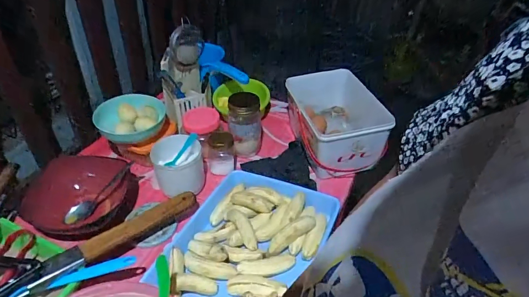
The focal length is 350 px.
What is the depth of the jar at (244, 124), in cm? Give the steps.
Endpoints: (244, 91), (246, 157)
Physical size ~ 15.0 cm
Size in pixels = sqrt((246 - 244)**2 + (157 - 91)**2) = 66 px
Distance from the camera = focal length * physical size / size in pixels = 350 * 15.0 / 66 = 79.5 cm
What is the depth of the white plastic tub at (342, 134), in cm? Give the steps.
Endpoints: (289, 120), (395, 120)
Physical size ~ 24.5 cm
Size in pixels = 395 - 289 = 106 px
Distance from the camera = focal length * physical size / size in pixels = 350 * 24.5 / 106 = 80.9 cm
